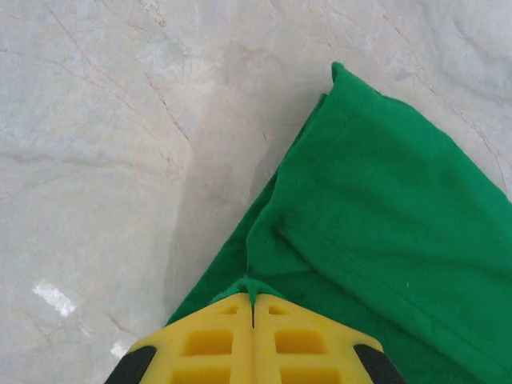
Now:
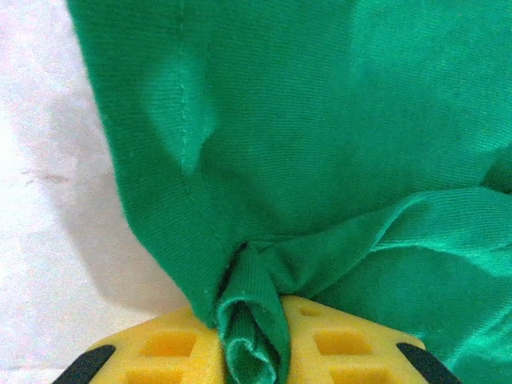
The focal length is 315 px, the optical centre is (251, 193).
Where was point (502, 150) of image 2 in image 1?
out of view
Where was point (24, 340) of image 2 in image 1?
out of view
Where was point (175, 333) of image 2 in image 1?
moved
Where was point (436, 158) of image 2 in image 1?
out of view
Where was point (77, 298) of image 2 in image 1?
out of view
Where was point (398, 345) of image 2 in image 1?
on the gripper
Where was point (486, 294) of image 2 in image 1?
out of view
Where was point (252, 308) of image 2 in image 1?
moved
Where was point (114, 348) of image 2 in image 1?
on the gripper
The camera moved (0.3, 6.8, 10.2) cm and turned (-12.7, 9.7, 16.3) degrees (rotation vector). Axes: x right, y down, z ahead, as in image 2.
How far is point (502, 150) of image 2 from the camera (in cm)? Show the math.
Same point in image 1: out of view, so can't triangulate
Depth by eye ≈ 10.4 cm
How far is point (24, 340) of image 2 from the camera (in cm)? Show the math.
Same point in image 1: out of view, so can't triangulate
Depth by eye ≈ 7.5 cm
